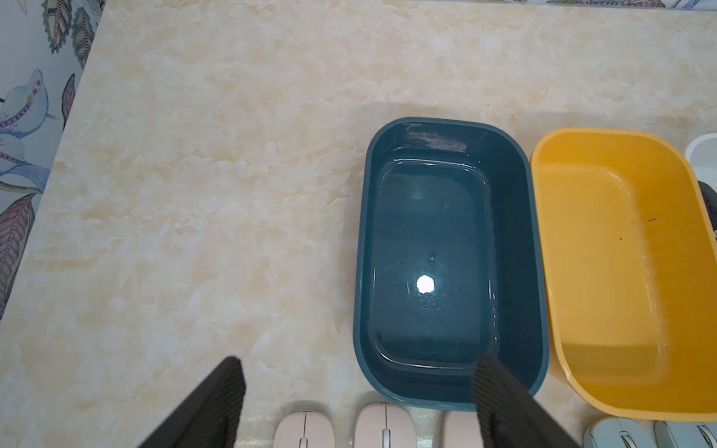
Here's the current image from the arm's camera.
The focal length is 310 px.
Of the spot at pixel [643, 6] and the spot at pixel [68, 193], the one with the larger depth is the spot at pixel [643, 6].
A straight line from the spot at pixel [232, 204] to the spot at pixel [309, 291] would be 128 millimetres long.
The distance from the camera to the spot at pixel [199, 406] is 77 millimetres.
The spot at pixel [309, 291] lies at roughly 336 millimetres from the camera.
